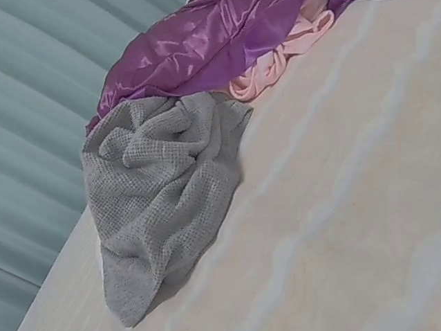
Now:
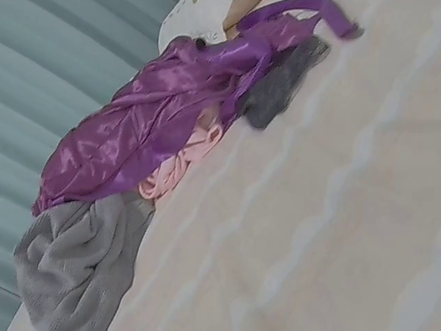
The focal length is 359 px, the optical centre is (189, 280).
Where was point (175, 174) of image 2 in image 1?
[276, 69]
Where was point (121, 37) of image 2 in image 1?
[138, 13]
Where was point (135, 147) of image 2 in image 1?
[226, 42]
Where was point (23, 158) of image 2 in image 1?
[38, 138]
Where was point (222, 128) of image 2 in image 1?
[334, 13]
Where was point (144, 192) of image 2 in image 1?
[235, 93]
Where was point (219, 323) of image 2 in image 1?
out of view
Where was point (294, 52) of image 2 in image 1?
out of view
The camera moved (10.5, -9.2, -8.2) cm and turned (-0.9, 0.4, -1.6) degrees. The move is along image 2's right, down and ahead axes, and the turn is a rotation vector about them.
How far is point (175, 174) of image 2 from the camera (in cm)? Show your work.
In image 1: (276, 69)
Lens distortion: too large to triangulate
Estimated depth ≈ 39.5 cm
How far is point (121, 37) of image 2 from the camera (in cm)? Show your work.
In image 1: (138, 13)
Lens distortion: too large to triangulate
Estimated depth ≈ 128.9 cm
